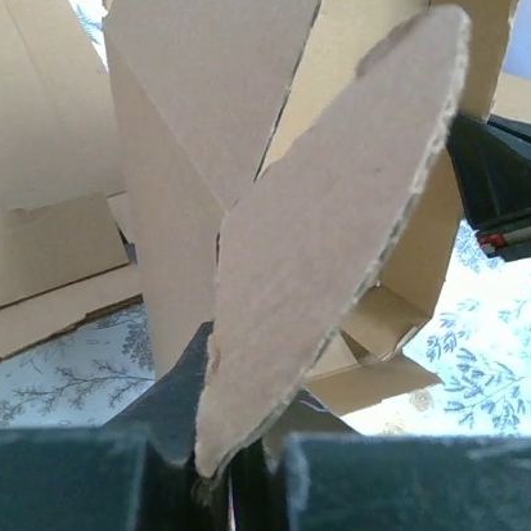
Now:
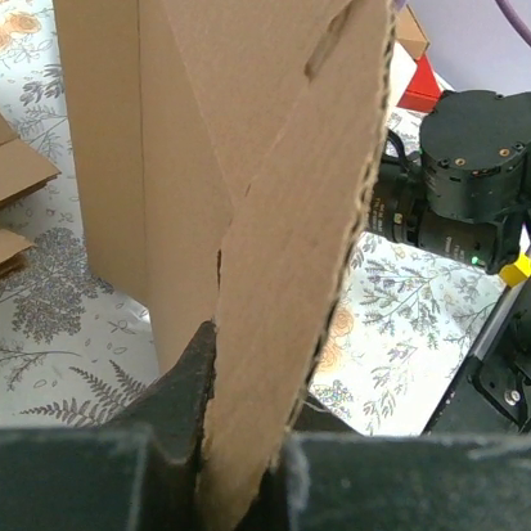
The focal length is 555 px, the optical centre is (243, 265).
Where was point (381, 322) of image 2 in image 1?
[462, 412]
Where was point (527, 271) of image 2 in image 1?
out of view
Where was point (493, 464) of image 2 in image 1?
on the gripper
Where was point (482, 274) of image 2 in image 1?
out of view
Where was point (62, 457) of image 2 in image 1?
on the gripper
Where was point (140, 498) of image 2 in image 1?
on the gripper
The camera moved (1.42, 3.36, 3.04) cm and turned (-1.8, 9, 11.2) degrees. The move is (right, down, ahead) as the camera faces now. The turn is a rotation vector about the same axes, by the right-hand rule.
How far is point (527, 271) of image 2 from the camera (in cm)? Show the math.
In image 1: out of view, so can't triangulate
Estimated depth ≈ 59.5 cm
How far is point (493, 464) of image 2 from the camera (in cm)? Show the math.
In image 1: it moves with the camera, so can't triangulate
Estimated depth ≈ 3.2 cm
